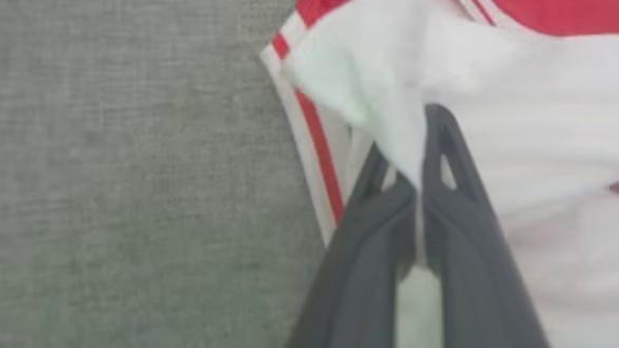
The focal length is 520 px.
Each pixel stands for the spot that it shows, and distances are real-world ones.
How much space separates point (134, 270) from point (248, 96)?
0.052m

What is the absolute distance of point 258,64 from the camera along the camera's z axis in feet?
0.504

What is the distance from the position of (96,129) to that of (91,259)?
0.032 meters

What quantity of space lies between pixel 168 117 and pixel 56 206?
0.033m

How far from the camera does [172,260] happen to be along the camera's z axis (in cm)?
14.8

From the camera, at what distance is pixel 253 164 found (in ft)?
0.496

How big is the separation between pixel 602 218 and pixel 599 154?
23 mm

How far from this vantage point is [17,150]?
14.7 cm

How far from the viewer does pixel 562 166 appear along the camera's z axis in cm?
12.9

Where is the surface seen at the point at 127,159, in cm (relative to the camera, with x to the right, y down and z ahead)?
(-4.6, -0.5, 14.9)

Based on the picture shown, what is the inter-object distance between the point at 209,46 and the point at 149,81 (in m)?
0.018

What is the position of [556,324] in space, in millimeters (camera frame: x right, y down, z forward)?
(65, 41, 136)

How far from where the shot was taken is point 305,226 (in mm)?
150

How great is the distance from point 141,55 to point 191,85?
0.015 m

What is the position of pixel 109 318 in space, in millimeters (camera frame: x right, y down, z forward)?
(-46, 34, 146)

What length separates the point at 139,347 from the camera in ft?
0.478

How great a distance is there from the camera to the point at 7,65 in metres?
0.149

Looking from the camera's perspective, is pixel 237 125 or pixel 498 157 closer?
pixel 498 157

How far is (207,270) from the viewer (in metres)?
0.148
